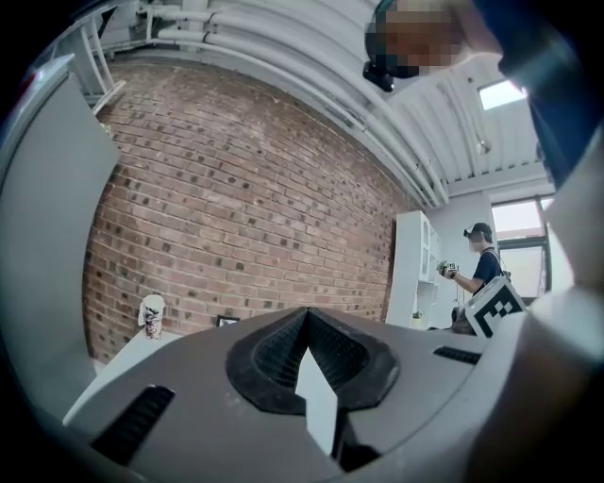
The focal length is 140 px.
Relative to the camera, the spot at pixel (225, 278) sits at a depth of 60.6 centimetres.
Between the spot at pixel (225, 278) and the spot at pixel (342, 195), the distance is 92.5 centimetres.
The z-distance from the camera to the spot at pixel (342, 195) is 101.7 centimetres.
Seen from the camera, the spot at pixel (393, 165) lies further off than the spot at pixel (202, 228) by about 85.3 centimetres.
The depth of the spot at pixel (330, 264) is 91.6 centimetres.
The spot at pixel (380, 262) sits 120.3 centimetres from the camera.
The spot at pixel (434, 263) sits 133.9 centimetres from the camera.
